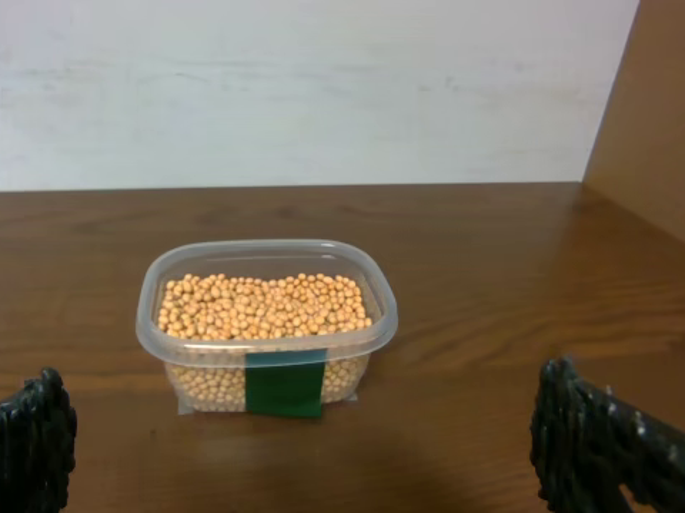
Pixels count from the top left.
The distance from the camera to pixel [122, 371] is 0.314 m.
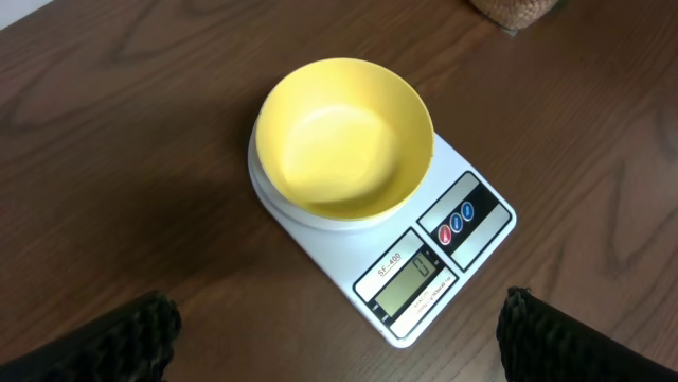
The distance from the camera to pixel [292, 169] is 0.271 m.
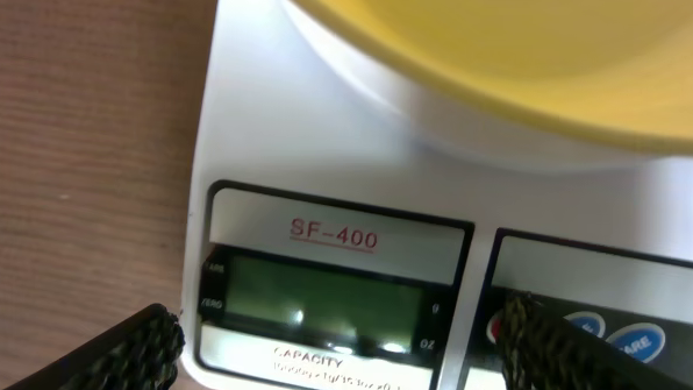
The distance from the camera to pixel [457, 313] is 0.098 m.
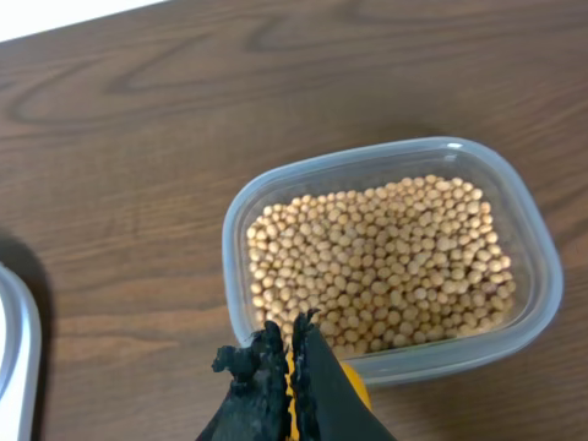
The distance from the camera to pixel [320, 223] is 0.231 m.
